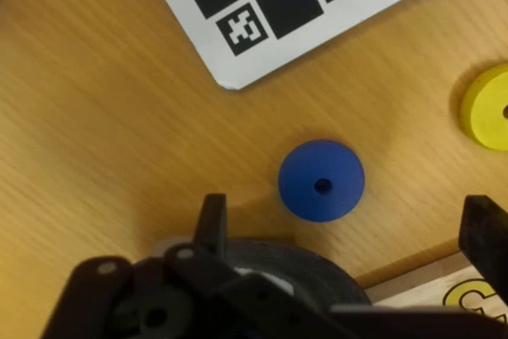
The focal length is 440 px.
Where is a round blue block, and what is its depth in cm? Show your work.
Pixel: (321, 181)
Edge pixels: (278, 181), (364, 181)
Size in pixels = 364 - 278 = 86 px
Physical size ≈ 3.8 cm
Distance = focal length · physical size / size in pixels = 440 · 3.8 / 86 = 19.4 cm
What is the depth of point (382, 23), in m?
0.175
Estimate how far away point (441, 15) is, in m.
0.174
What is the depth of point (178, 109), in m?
0.189
